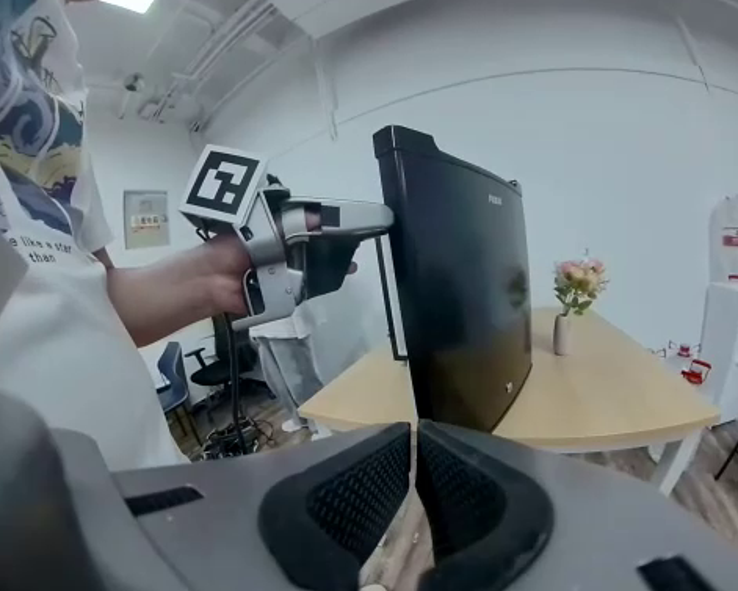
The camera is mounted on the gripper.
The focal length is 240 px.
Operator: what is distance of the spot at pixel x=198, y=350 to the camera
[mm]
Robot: 2097 mm
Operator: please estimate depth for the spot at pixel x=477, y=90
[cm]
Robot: 104.7 cm
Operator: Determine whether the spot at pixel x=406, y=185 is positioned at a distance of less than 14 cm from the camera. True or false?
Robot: false
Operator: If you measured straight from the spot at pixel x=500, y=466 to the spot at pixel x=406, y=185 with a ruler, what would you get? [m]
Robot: 0.247 m
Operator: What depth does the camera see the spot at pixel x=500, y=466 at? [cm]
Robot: 5.8 cm
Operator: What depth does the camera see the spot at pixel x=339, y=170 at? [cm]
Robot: 156.9 cm
